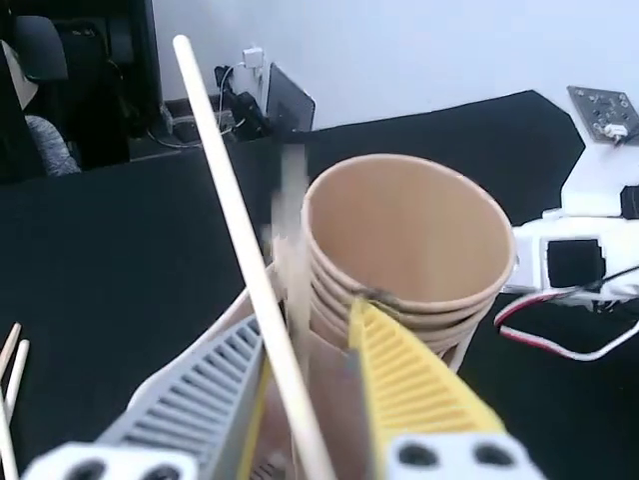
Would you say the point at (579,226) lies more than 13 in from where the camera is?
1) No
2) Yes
1)
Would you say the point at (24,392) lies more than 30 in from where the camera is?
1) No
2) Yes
1)
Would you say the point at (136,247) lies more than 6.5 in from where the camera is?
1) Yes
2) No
1)
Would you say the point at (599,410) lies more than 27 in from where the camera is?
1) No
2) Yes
1)
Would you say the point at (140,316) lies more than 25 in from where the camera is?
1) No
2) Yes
1)
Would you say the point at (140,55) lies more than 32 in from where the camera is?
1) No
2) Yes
2)
